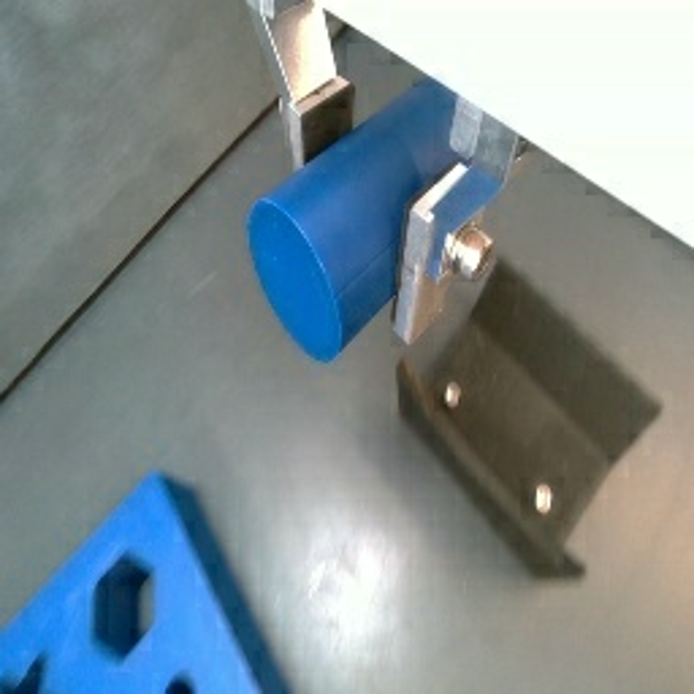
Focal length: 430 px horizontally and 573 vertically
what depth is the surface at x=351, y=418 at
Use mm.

317 mm

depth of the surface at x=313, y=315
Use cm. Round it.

12 cm

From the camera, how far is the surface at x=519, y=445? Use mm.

286 mm

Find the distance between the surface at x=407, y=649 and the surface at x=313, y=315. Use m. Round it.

0.22 m

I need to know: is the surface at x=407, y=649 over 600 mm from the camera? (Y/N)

N

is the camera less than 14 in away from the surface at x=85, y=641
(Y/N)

Y

